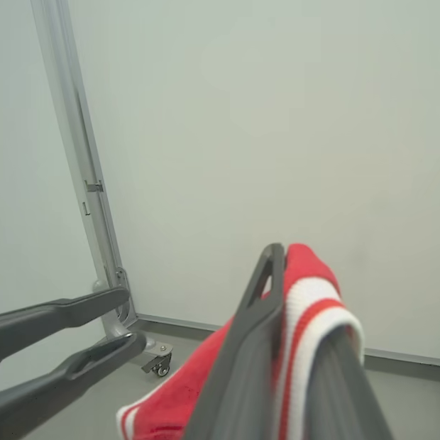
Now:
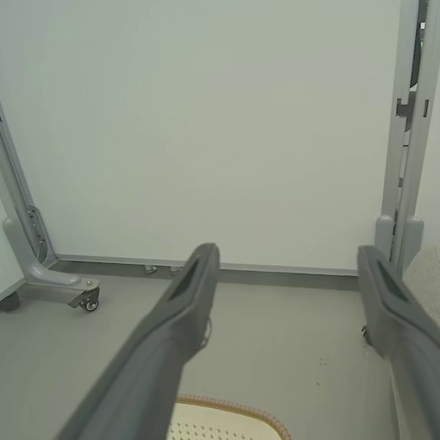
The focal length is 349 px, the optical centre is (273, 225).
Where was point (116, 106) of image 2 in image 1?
[200, 180]
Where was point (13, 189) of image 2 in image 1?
[105, 252]
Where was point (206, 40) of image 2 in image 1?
[288, 121]
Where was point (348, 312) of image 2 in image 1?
[436, 412]
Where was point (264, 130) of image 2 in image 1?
[342, 206]
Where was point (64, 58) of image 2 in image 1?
[159, 138]
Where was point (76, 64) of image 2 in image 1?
[168, 143]
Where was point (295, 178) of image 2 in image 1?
[375, 255]
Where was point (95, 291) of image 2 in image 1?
[167, 356]
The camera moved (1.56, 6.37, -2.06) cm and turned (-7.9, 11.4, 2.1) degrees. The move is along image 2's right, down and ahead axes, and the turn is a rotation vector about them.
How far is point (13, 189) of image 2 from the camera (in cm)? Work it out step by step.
Same point in image 1: (105, 252)
Lens distortion: too large to triangulate
Depth by eye ~ 89.8 cm
